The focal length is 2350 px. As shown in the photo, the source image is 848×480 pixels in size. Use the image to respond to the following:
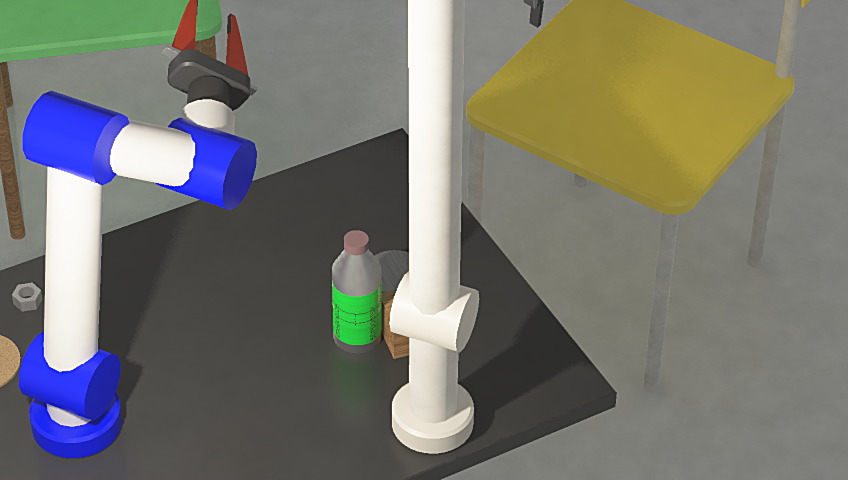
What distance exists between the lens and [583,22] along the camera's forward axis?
415.2 cm

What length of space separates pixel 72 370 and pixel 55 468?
136mm

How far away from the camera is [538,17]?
281.1cm

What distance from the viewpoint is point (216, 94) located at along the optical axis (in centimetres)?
271.4

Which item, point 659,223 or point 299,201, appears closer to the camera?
point 299,201

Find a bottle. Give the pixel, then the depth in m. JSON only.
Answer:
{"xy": [356, 296], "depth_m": 2.866}

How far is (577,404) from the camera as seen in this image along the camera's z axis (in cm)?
287.9

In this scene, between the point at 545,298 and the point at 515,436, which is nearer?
the point at 515,436

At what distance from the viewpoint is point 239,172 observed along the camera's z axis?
2.660 m

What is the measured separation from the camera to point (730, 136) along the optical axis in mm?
3939

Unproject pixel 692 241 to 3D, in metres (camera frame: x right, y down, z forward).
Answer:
(0.505, 0.003, 4.417)

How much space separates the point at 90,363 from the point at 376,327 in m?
0.377

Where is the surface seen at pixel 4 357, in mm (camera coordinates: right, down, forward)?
(-521, 146, 2920)

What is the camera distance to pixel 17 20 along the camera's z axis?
414.0cm

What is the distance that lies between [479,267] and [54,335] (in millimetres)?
602

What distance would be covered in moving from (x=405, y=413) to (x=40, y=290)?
1.688 feet

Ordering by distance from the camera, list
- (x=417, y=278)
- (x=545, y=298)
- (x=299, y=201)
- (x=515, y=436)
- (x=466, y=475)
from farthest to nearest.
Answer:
1. (x=545, y=298)
2. (x=466, y=475)
3. (x=299, y=201)
4. (x=515, y=436)
5. (x=417, y=278)

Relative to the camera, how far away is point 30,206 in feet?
14.657
